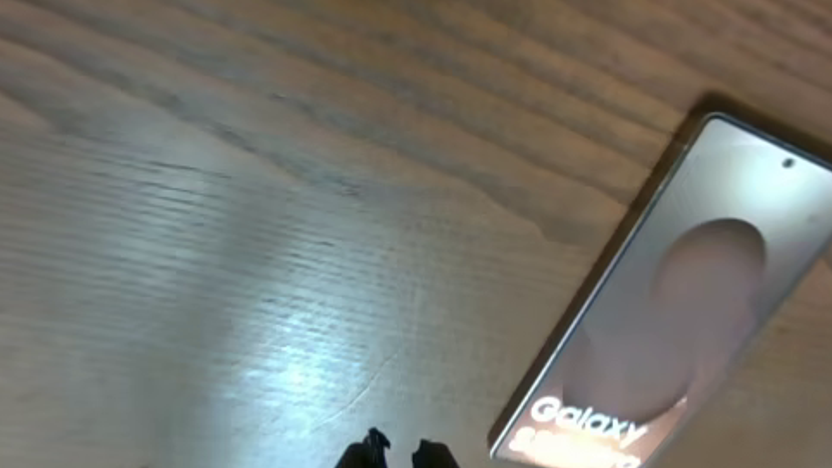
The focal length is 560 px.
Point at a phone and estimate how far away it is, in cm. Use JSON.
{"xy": [751, 206], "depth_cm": 20.2}
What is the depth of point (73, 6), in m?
0.15
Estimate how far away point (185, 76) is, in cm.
16.3
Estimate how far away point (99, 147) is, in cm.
17.0
